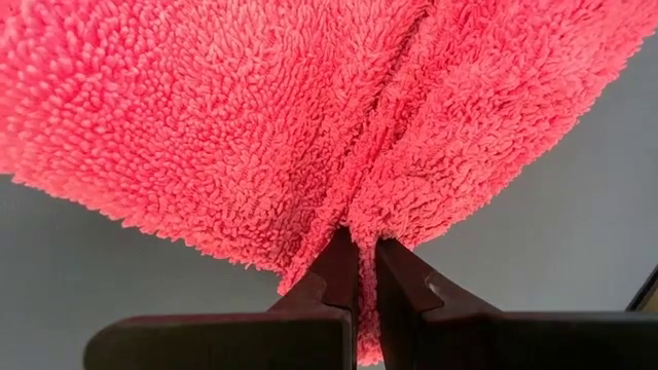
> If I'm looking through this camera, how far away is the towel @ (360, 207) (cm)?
9.8 centimetres
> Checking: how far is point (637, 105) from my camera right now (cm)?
14.7 centimetres
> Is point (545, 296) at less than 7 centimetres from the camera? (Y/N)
N
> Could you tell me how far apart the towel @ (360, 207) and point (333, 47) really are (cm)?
4.7 centimetres
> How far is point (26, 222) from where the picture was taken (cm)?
8.8 centimetres
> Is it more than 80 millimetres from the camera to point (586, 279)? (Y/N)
Y
